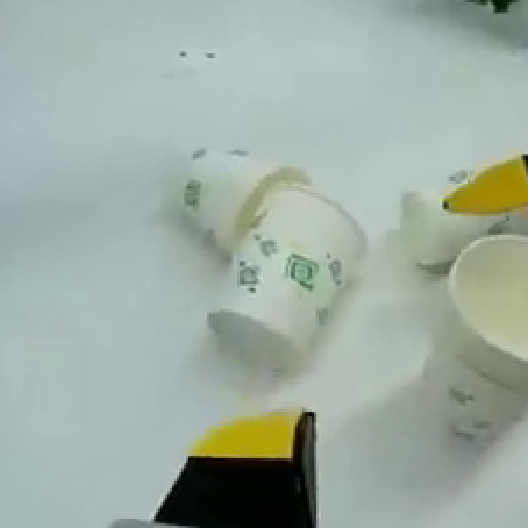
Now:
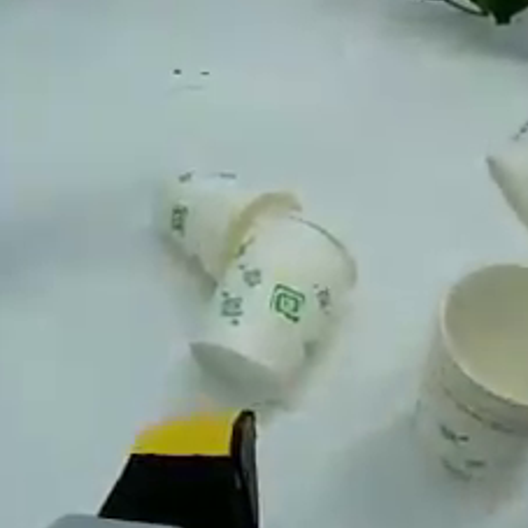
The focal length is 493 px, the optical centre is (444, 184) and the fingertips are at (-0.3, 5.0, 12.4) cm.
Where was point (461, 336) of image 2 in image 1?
[469, 301]
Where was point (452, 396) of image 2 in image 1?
[462, 359]
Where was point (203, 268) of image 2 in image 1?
[218, 242]
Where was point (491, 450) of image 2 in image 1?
[497, 410]
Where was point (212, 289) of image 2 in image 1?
[228, 260]
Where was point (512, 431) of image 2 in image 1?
[517, 390]
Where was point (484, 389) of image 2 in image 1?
[493, 348]
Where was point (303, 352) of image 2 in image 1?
[316, 319]
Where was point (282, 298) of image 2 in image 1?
[296, 267]
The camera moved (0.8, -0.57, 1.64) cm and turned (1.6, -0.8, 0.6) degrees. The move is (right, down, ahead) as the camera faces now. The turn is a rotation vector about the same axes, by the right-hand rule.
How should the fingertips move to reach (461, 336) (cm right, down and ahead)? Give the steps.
In image 1: (469, 301)
Lens distortion: too large to triangulate
Estimated depth ≈ 17.8 cm
Right of the camera ≈ 0.6 cm
Down from the camera ≈ 5.7 cm
Offset = (right, down, depth) - fingertips = (0.6, 5.7, 17.8) - (-0.3, 5.0, 12.4) = (0.9, 0.7, 5.4) cm
Would the fingertips close on that exact spot? no
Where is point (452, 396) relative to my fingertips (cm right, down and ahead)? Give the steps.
In image 1: (462, 359)
Lens distortion: too large to triangulate
Estimated depth ≈ 17.7 cm
Right of the camera ≈ 0.3 cm
Down from the camera ≈ 8.1 cm
Offset = (right, down, depth) - fingertips = (0.3, 8.1, 17.7) - (-0.3, 5.0, 12.4) = (0.6, 3.1, 5.3) cm
Would the fingertips close on that exact spot? no
